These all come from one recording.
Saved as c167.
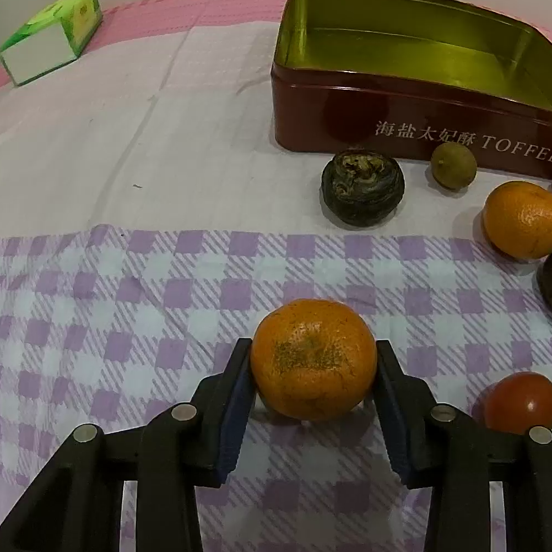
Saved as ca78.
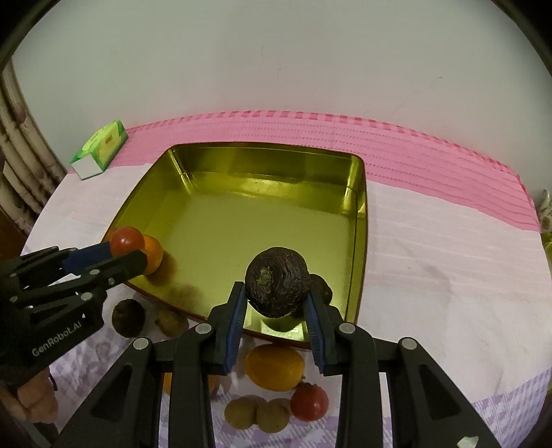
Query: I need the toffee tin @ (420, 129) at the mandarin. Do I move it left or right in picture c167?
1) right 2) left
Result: 2
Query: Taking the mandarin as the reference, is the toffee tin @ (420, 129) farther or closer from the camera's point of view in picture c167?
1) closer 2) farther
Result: 2
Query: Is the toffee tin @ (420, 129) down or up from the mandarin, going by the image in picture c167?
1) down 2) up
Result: 2
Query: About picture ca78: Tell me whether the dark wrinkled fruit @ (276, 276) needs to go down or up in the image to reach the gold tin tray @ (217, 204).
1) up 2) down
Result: 1
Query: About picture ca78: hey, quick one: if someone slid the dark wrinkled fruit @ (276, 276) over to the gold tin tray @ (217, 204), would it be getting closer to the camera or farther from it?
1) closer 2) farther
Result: 2
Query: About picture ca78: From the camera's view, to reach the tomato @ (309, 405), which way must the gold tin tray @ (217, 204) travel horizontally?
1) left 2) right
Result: 2
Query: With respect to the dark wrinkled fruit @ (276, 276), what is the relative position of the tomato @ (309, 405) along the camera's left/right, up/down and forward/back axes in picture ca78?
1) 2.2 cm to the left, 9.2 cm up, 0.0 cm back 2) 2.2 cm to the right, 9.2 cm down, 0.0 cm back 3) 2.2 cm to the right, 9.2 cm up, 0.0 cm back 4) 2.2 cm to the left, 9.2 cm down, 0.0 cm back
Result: 2
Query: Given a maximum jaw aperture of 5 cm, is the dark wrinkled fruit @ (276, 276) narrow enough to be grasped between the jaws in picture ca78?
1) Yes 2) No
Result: 1
